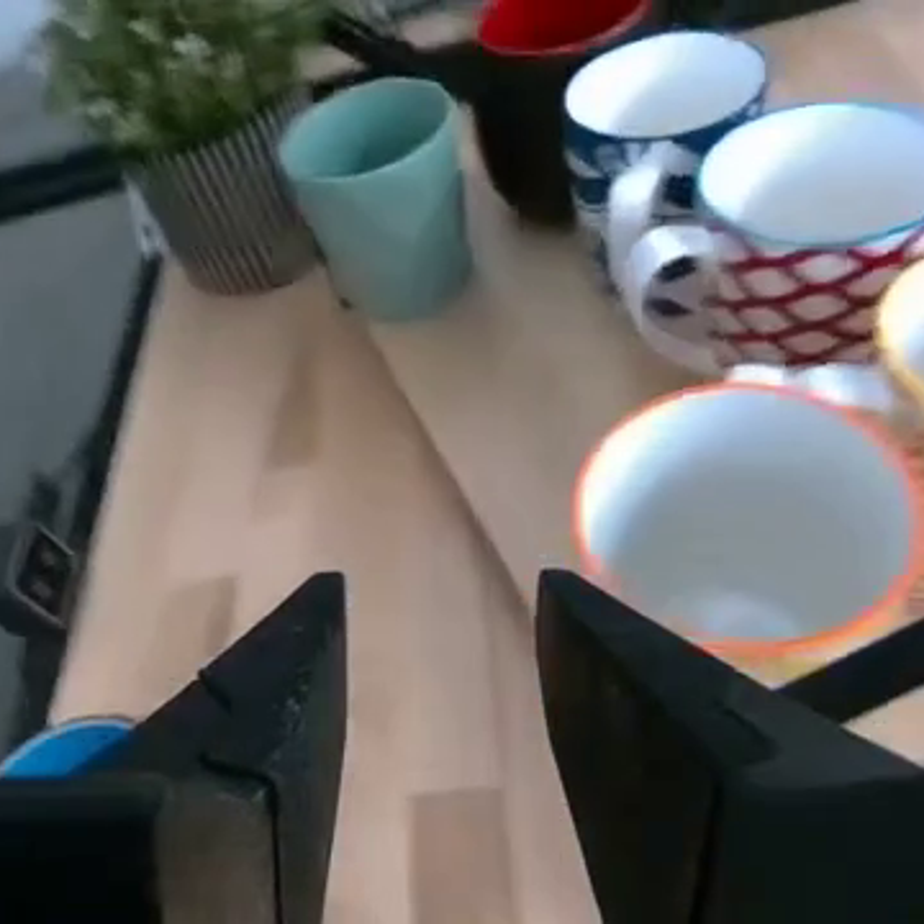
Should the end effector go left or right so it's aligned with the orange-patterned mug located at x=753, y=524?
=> right
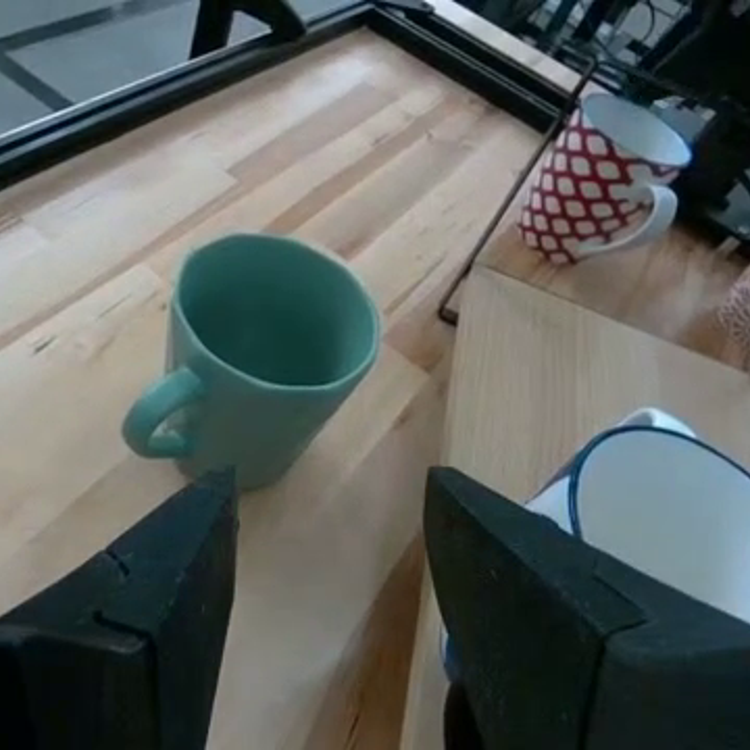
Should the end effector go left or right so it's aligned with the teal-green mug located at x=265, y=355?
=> left
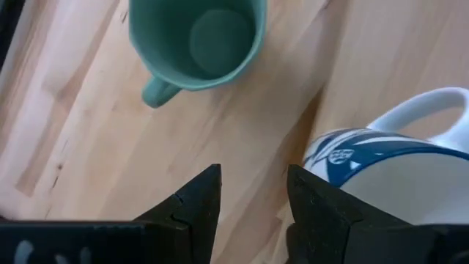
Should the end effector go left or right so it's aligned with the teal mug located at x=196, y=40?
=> left
